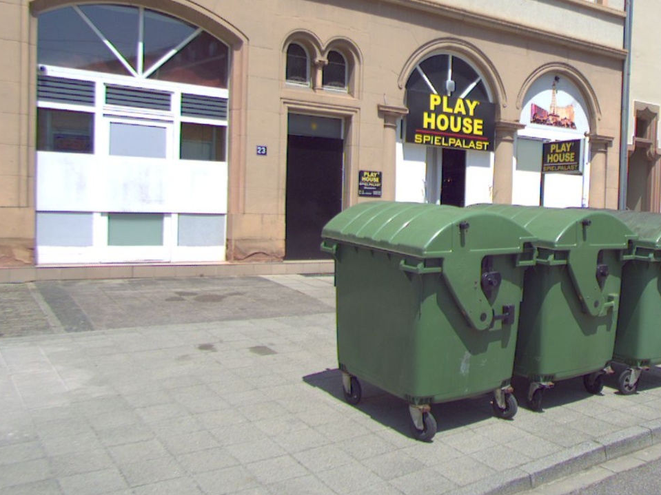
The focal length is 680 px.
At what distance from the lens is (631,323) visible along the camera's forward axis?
529 cm

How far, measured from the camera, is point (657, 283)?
16.8 ft

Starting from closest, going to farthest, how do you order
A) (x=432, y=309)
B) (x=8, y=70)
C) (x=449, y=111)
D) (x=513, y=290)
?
(x=432, y=309), (x=513, y=290), (x=8, y=70), (x=449, y=111)

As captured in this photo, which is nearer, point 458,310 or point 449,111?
point 458,310

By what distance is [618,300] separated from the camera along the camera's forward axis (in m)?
4.98

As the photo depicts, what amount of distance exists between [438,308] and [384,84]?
8697mm

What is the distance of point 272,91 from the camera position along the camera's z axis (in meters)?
11.4

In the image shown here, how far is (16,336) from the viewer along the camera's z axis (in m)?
7.00

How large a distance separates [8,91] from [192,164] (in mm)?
2617

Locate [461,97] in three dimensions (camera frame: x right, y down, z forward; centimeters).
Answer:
(257, -283, 1311)

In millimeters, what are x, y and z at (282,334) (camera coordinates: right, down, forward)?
(-469, 859, 7266)

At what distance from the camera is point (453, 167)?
1776 centimetres

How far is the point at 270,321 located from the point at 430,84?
269 inches

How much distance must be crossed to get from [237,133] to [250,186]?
84 cm

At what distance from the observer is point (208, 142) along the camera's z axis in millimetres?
11612

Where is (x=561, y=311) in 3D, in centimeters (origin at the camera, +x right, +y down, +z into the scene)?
(166, 45, 476)

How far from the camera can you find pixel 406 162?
504 inches

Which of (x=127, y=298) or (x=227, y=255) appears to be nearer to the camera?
(x=127, y=298)

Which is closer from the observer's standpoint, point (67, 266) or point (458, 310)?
point (458, 310)

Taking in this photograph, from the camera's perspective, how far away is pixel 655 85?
1568 centimetres

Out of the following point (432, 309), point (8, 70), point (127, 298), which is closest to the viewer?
point (432, 309)

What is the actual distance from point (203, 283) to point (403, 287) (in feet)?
20.2

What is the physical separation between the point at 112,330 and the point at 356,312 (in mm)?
3398
